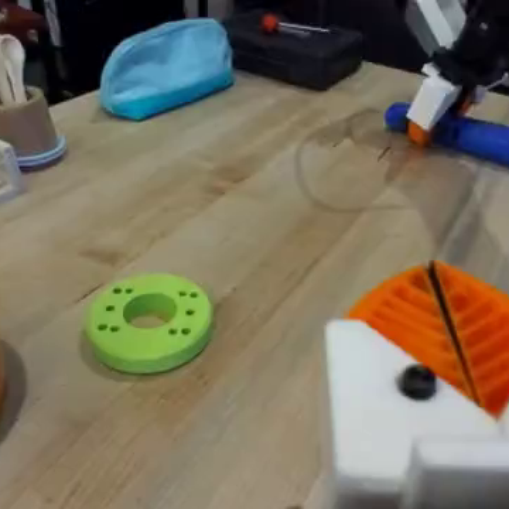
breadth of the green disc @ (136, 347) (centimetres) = 9
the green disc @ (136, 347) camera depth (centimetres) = 35
